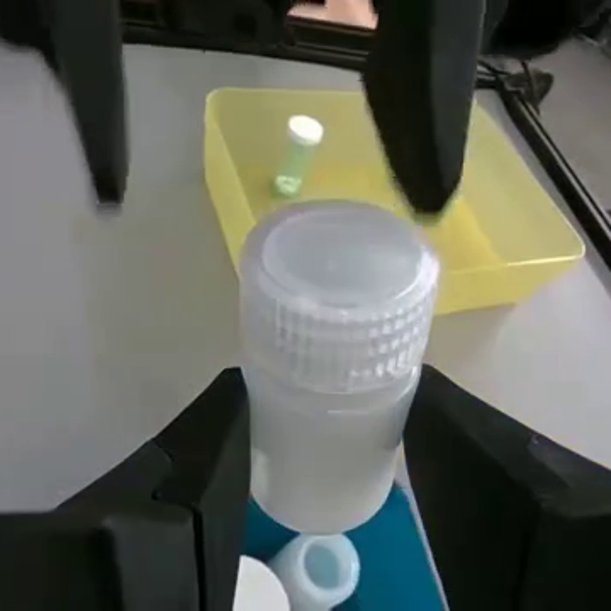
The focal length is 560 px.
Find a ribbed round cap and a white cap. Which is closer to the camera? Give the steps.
Ribbed round cap: at (341, 265), depth ≈ 8.4 cm
White cap: at (304, 126), depth ≈ 40.9 cm
Compare the depths: 8.4 < 40.9
Closer: ribbed round cap
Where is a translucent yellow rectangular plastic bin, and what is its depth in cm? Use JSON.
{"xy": [503, 236], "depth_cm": 45.6}
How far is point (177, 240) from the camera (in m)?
0.39
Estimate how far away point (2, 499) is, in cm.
26.9
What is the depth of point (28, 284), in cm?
34.1
